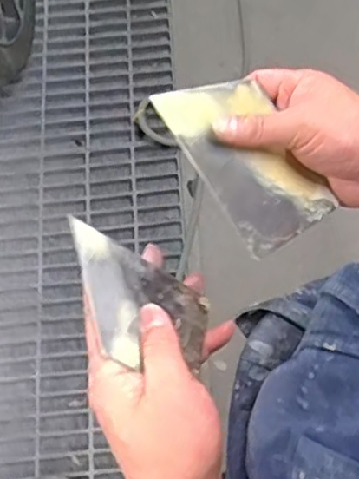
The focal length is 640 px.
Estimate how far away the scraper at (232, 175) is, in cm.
40.7
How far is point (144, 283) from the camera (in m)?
0.368
